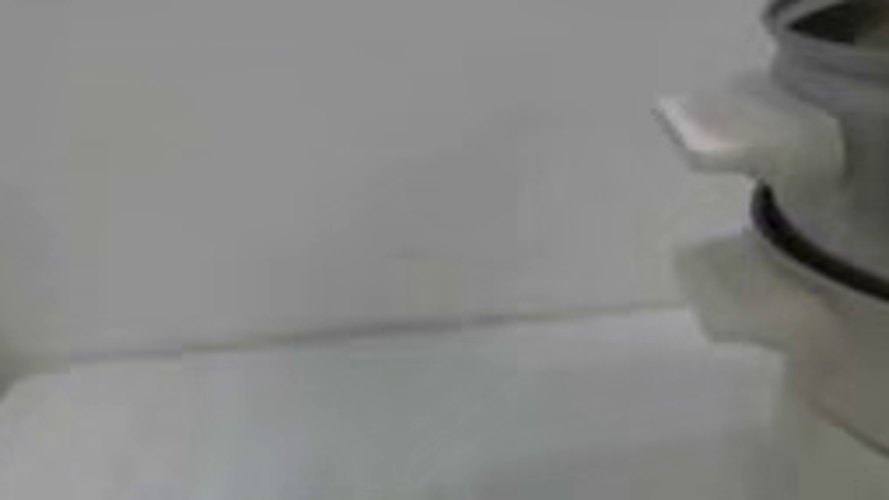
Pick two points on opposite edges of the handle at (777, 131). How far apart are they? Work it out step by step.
Actual size: about 5.5 cm
Opposite edges: (670, 131), (841, 131)
Apparent size = 841 - 670 = 171 px
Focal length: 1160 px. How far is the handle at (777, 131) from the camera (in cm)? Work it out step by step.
Depth = focal length * actual size / apparent size = 1160 * 5.5 / 171 = 37.3 cm
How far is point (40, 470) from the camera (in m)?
0.65
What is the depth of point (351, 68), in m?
0.70
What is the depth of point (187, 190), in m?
0.73
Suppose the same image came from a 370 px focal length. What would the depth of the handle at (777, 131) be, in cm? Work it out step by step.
Depth = focal length * actual size / apparent size = 370 * 5.5 / 171 = 11.9 cm
